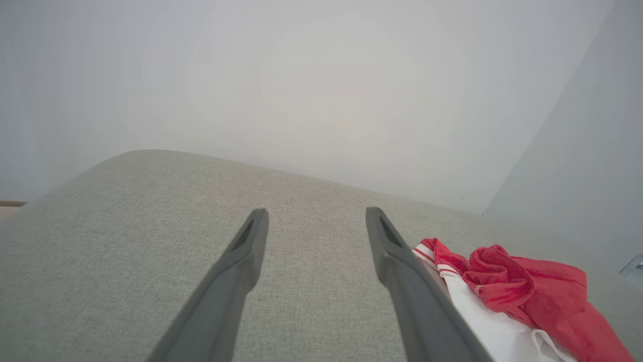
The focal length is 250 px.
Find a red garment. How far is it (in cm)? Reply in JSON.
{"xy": [534, 289], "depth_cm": 23.7}
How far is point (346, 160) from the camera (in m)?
0.719
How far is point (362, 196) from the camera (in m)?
0.476
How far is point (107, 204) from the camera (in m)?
0.307
